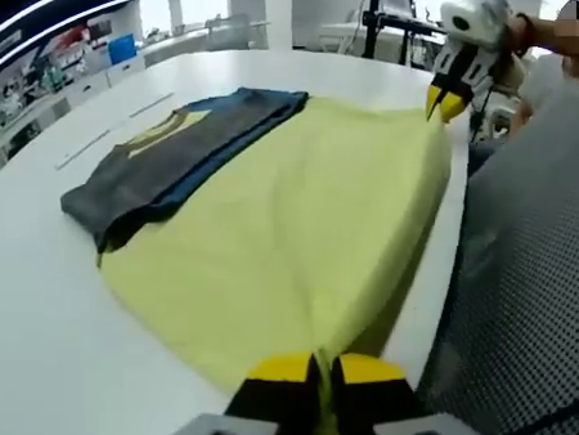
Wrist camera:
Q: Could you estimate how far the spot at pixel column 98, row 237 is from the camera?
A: 8.1 inches
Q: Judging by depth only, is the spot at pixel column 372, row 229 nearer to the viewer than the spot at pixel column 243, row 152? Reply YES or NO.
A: YES
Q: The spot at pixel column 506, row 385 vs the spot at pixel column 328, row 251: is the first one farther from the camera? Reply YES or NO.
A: NO
